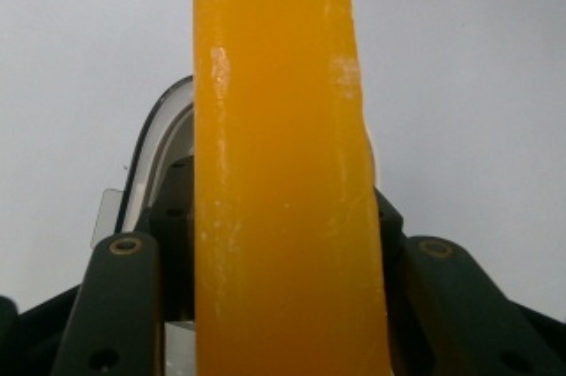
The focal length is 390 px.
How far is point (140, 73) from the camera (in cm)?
20.1
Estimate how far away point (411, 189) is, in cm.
18.3
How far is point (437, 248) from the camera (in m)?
0.077
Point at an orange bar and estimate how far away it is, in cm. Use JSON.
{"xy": [292, 315], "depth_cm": 6.9}
